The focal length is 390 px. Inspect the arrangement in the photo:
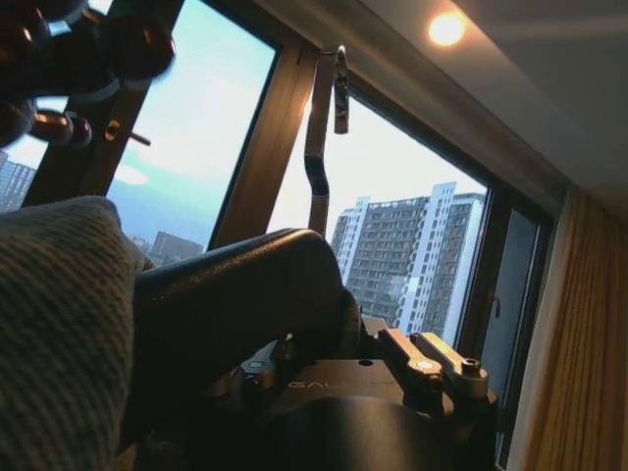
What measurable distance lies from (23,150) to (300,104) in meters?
0.869

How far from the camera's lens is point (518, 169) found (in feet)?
6.406

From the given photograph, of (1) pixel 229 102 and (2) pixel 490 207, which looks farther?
(2) pixel 490 207

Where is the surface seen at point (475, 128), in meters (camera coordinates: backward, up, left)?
(-1.767, 0.509, -0.777)

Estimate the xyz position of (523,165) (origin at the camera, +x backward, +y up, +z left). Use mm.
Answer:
(-1965, 375, -1114)

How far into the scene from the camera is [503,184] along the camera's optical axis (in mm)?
2072

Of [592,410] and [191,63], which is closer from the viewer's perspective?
[191,63]

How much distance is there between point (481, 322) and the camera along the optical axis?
6.535 feet

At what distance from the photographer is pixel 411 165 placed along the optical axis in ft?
5.830

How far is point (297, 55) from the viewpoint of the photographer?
1390 millimetres

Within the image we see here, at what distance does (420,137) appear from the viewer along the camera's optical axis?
177.1cm

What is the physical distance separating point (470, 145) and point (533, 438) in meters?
1.399

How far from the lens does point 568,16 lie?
1028 mm

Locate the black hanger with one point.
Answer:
[245,303]

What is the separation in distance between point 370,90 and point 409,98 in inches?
7.09

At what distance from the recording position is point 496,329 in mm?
2075

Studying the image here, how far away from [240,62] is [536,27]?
0.922 metres
